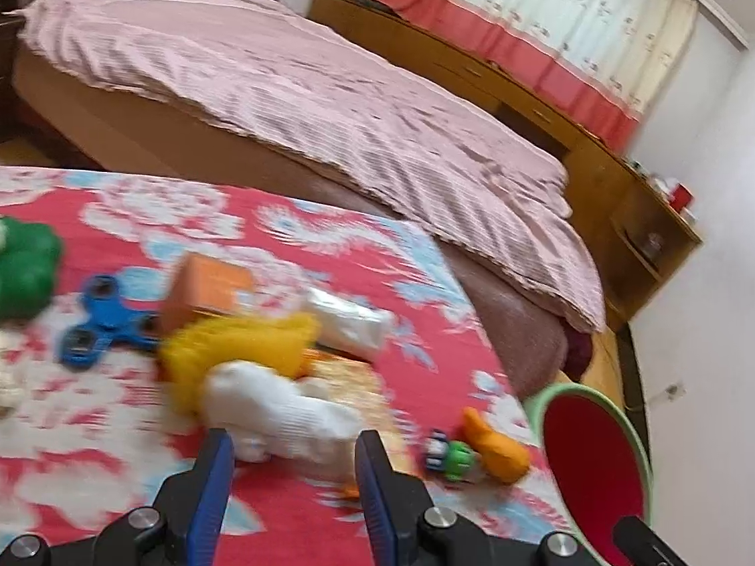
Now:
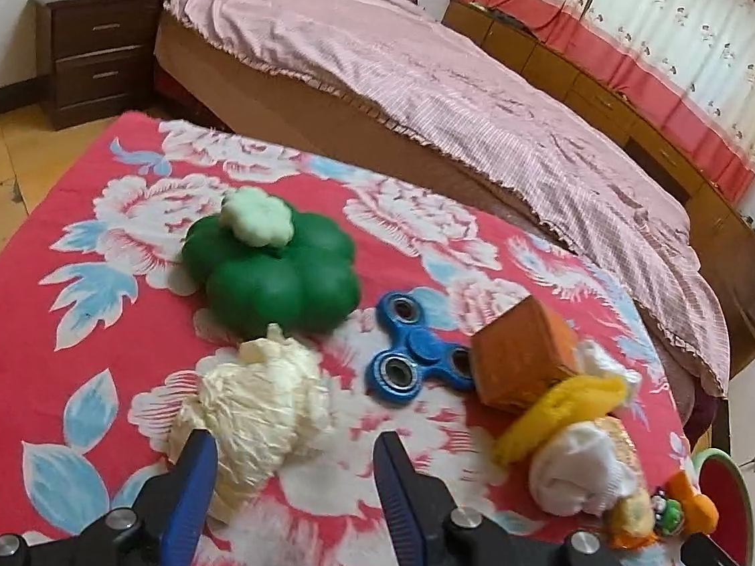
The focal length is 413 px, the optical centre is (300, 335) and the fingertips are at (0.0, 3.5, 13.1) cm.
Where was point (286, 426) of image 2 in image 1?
out of view
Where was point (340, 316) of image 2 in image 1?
[36, 302]
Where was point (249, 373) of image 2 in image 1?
out of view
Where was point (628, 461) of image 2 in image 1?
[358, 402]
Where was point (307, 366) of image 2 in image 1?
out of view
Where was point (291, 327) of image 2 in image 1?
[0, 317]
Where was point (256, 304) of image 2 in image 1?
out of view
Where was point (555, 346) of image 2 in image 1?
[193, 292]
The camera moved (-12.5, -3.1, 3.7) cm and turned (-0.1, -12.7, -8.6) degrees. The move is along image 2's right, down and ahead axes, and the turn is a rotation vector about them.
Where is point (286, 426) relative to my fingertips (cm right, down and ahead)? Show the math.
Match in image 1: out of view, so can't triangulate
Depth: about 13.6 cm
Right of the camera = (x - centre x) * depth / focal length = (286 - 300) * 13.6 / 413 = -0.5 cm
Down from the camera = (y - centre y) * depth / focal length = (426 - 335) * 13.6 / 413 = 3.0 cm
Offset = (right, down, depth) - fingertips = (-0.5, 3.0, 13.6) - (0.0, 3.5, 13.1) = (-0.5, -0.5, 0.5) cm
Between the fingers? maybe
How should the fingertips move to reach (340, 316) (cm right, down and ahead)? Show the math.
Match in image 1: (36, 302)
Lens distortion: too large to triangulate
Depth: about 20.6 cm
Right of the camera = (x - centre x) * depth / focal length = (340 - 300) * 20.6 / 413 = 2.0 cm
Down from the camera = (y - centre y) * depth / focal length = (316 - 335) * 20.6 / 413 = -0.9 cm
Offset = (right, down, depth) - fingertips = (2.0, -0.9, 20.6) - (0.0, 3.5, 13.1) = (2.0, -4.4, 7.5) cm
Between the fingers? no
